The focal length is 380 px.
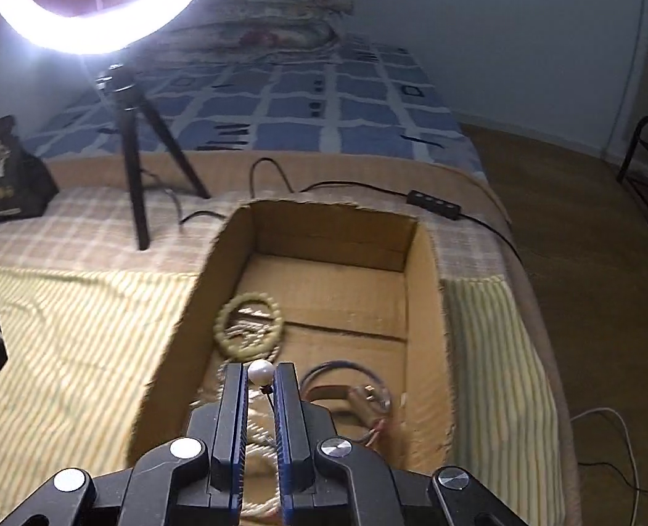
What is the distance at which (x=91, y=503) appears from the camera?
5.4cm

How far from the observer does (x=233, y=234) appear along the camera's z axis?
1.063ft

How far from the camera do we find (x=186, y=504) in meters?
0.061

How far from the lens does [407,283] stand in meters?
0.349

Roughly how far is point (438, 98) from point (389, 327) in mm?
738

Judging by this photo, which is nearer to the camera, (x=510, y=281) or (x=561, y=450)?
(x=561, y=450)

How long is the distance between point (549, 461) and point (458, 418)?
0.301 ft

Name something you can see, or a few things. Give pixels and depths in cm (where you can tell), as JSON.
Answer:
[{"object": "tripod", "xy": [132, 159], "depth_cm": 35.4}, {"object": "beaded bracelet", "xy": [251, 324]}, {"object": "dark hair tie", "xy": [340, 370]}]

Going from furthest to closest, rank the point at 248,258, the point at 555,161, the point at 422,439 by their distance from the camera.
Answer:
the point at 555,161 → the point at 248,258 → the point at 422,439

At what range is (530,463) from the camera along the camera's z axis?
231 millimetres

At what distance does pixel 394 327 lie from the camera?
1.026ft

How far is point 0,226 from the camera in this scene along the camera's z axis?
0.400 metres

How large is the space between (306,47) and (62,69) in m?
0.705

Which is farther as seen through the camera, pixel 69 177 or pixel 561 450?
pixel 69 177

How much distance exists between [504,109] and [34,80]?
1769 millimetres

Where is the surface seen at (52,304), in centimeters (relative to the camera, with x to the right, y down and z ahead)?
(-26.9, 4.1, 30.7)

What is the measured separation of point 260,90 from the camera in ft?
2.641

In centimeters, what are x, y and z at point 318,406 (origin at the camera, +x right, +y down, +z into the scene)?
(-0.1, 3.9, 9.9)
